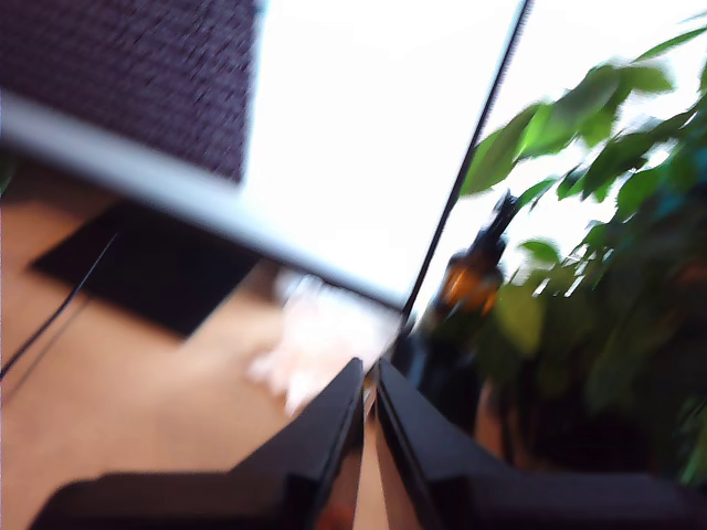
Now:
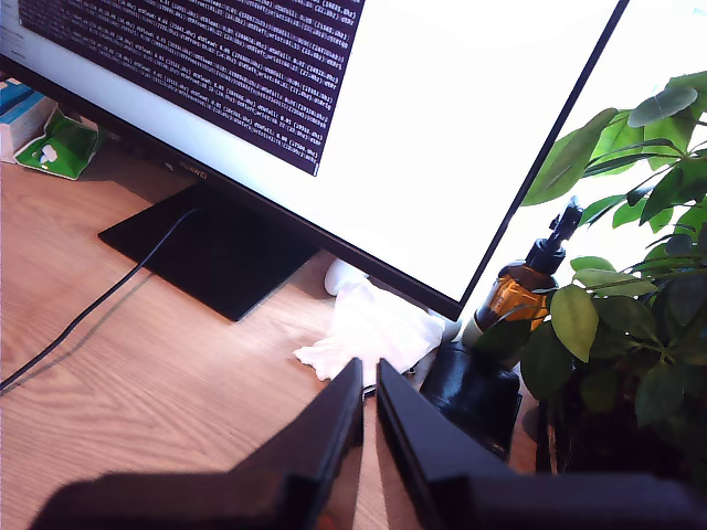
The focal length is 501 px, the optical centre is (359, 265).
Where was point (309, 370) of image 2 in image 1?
[264, 386]
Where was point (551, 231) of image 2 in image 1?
[495, 216]
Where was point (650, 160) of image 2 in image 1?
[582, 140]
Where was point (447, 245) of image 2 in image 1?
[391, 248]
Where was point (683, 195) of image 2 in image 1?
[617, 173]
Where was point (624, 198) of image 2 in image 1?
[563, 178]
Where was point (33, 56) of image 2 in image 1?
out of view
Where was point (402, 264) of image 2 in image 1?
[348, 269]
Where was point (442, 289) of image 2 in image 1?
[389, 286]
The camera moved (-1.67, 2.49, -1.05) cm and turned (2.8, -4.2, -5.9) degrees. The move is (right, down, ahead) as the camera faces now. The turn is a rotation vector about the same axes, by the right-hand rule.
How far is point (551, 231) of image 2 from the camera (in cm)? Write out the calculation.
In image 1: (495, 216)
Lens distortion: small
Without the rotation = (495, 216) rotated by (-2.8, 4.2, 5.9) degrees = (538, 256)
Shift in y = 256 - 231 = 25 px
Pixels from centre = 256 - 265 = -9 px
Depth = (focal length * move down - pixels from centre * move ahead) / shift = (501 * 2.49 - (-9) * (-1.05)) / 25 = (1247.49 - 9.45) / 25 = 1238.04 / 25 = 49.5 cm
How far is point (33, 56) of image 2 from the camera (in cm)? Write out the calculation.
In image 1: out of view, so can't triangulate
Depth by eye ~ 52.0 cm
